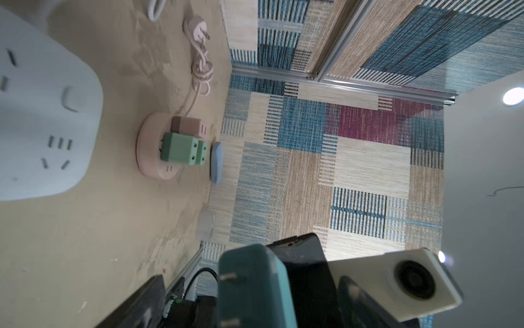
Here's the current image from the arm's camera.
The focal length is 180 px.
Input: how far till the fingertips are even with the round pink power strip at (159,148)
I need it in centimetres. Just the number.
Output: 18.4
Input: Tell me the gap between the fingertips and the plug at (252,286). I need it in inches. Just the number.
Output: 0.6
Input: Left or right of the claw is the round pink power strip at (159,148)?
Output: left
